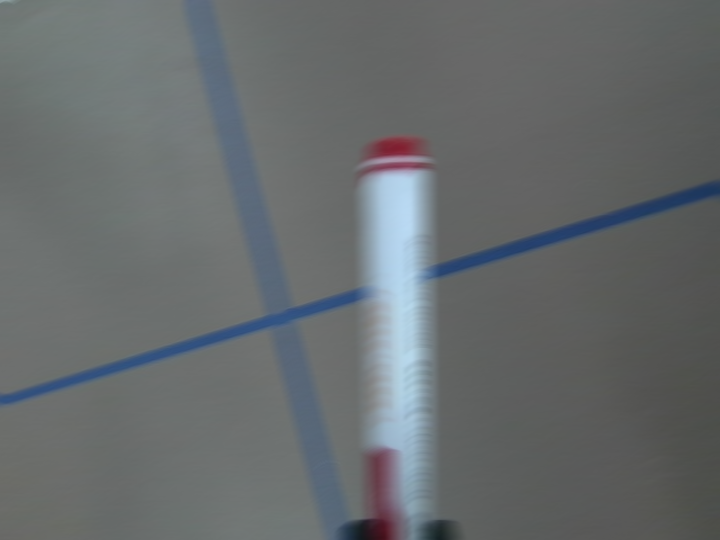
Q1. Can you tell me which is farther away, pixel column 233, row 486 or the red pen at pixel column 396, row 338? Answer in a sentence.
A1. Pixel column 233, row 486 lies farther out.

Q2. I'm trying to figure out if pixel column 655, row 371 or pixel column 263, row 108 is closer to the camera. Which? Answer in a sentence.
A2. Pretty sure it's pixel column 655, row 371.

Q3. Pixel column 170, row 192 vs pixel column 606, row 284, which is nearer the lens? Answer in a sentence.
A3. I'd say pixel column 606, row 284.

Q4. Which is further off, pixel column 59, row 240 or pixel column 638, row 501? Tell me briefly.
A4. Probably pixel column 59, row 240.

